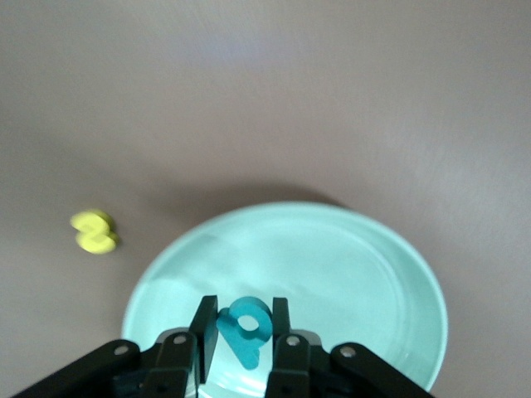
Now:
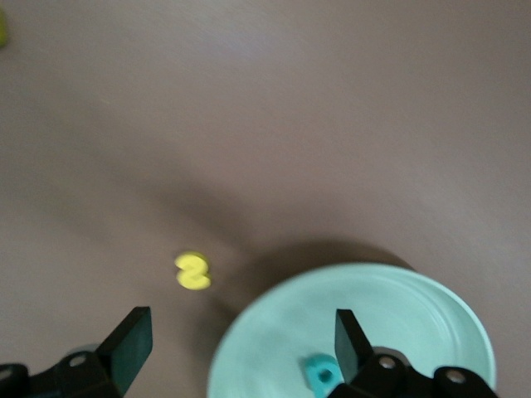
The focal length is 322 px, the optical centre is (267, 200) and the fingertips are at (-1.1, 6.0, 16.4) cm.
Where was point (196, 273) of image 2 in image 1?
[97, 234]
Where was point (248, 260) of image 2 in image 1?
[160, 214]
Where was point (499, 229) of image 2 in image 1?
[446, 154]
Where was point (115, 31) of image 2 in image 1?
out of view
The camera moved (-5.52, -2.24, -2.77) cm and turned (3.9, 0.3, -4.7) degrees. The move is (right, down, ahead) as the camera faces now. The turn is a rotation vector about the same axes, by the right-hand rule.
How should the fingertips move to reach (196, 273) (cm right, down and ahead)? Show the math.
In image 1: (97, 234)
Lens distortion: small
With the camera's turn undone = (97, 234) rotated by (-3.9, -0.3, 4.7) degrees = (90, 242)
Shift in x = 90 − 196 = -106 px
Pixels from centre = 90 − 267 = -177 px
Depth = (focal length × move right − pixels from centre × move ahead) ÷ shift = (322 × (-5.52) − (-177) × (-2.77)) ÷ (-106) = (-1777.44 − 490.29) ÷ (-106) = -2267.73 ÷ (-106) = 21.4 cm
Right of the camera = (x − centre x) × depth ÷ focal length = (196 − 267) × 21.4 ÷ 322 = -4.7 cm
Down from the camera = (y − centre y) × depth ÷ focal length = (273 − 200) × 21.4 ÷ 322 = 4.9 cm
Offset = (right, down, depth) − fingertips = (-4.7, 4.9, 21.4) − (-1.1, 6.0, 16.4) = (-3.6, -1.1, 5.0) cm
If I closed now, would that point be between the fingertips? no
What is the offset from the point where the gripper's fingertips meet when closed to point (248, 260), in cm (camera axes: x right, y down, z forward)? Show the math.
In image 1: (160, 214)
Lens distortion: small
With the camera's turn undone = (160, 214) rotated by (-3.9, -0.3, 4.7) degrees = (156, 227)
Shift in x = 156 − 248 = -92 px
Pixels from centre = 156 − 267 = -111 px
Depth = (focal length × move right − pixels from centre × move ahead) ÷ shift = (322 × (-5.52) − (-111) × (-2.77)) ÷ (-92) = (-1777.44 − 307.47) ÷ (-92) = -2084.91 ÷ (-92) = 22.7 cm
Right of the camera = (x − centre x) × depth ÷ focal length = (248 − 267) × 22.7 ÷ 322 = -1.3 cm
Down from the camera = (y − centre y) × depth ÷ focal length = (260 − 200) × 22.7 ÷ 322 = 4.2 cm
Offset = (right, down, depth) − fingertips = (-1.3, 4.2, 22.7) − (-1.1, 6.0, 16.4) = (-0.2, -1.8, 6.3) cm
If I closed now, would that point be between the fingertips? no
